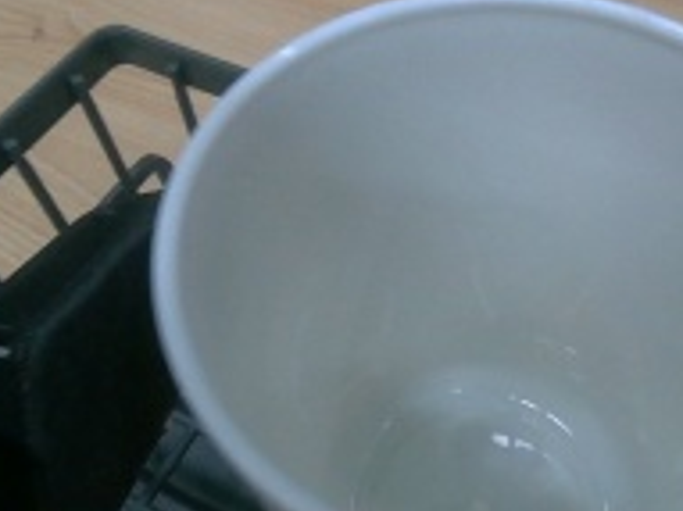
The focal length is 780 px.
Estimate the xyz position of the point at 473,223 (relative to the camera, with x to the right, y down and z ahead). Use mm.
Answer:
(19, -5, 112)

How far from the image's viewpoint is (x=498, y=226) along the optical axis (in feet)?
0.370

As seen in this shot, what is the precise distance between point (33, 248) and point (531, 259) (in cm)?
20.3

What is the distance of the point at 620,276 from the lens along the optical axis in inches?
4.23

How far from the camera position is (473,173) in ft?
0.345

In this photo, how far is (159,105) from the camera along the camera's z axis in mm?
307

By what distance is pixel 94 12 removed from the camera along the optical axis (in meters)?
0.345

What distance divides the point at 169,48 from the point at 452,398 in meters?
0.093

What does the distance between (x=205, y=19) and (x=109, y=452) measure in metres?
0.288

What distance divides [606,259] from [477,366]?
0.121 feet

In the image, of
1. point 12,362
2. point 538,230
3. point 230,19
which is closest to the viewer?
point 12,362

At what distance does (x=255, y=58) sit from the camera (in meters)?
0.319

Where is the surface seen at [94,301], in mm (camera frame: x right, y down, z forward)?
(-22, 4, 74)

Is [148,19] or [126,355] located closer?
[126,355]

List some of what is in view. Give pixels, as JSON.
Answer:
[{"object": "white paper cup", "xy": [659, 216]}]

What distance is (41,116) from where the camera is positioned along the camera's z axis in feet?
0.543

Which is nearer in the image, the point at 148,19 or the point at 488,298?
the point at 488,298

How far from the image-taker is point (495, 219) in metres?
0.112
